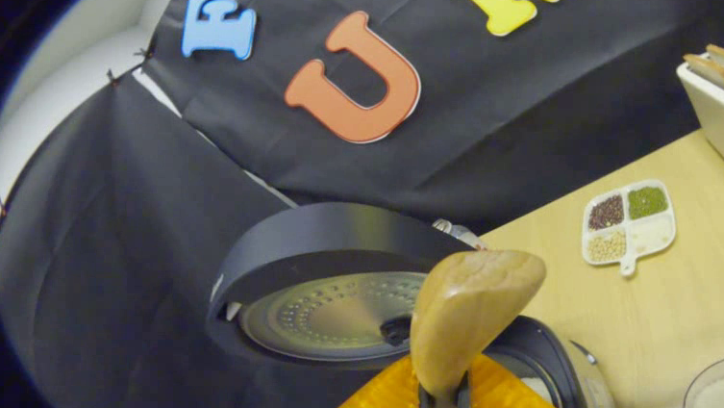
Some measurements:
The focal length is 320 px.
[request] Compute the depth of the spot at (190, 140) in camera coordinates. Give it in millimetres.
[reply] 740
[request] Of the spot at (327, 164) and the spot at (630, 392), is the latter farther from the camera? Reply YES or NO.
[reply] NO
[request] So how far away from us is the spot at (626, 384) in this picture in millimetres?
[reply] 193
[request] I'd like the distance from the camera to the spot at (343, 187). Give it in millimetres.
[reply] 778
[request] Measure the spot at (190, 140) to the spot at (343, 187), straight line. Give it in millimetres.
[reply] 467
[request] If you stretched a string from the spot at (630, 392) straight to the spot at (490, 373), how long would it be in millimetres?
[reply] 302
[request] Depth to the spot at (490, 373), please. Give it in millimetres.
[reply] 98
